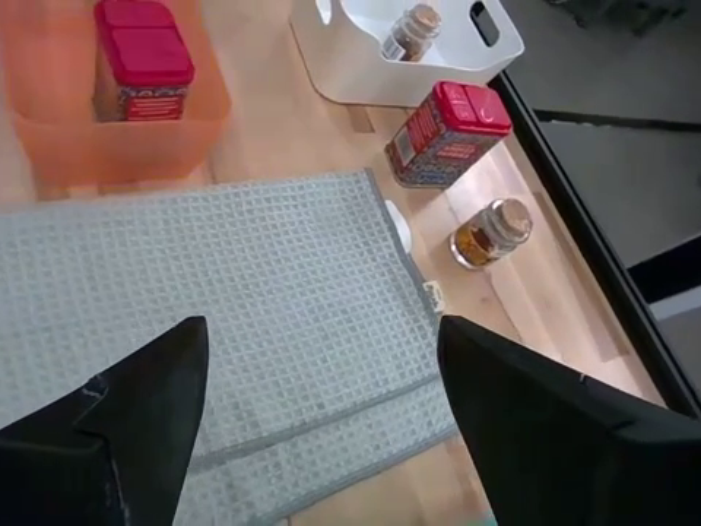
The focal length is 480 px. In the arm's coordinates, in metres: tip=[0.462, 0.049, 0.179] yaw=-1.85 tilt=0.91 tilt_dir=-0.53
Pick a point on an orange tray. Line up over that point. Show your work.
Orange tray: pixel (82, 151)
Where the gripper would land: (207, 448)
Offset right in the image: about -0.094 m
Offset up in the image: about 0.155 m
Image right, in the arm's axes = (cos(yaw), sin(yaw)) = (cos(-1.85), sin(-1.85)) = (-0.276, -0.961)
Image up, in the arm's axes = (-sin(yaw), cos(yaw)) = (0.961, -0.276)
Move = offset right * image right + offset up * image up = -0.094 * (-0.276, -0.961) + 0.155 * (0.961, -0.276) = (0.175, 0.048) m
New position = tip + move = (0.462, 0.049) + (0.175, 0.048) = (0.637, 0.097) m
Distance to move = sqrt(0.175^2 + 0.048^2) = 0.181 m
Lined up before the move (within 0.02 m)? 0.181 >= 0.02, so no
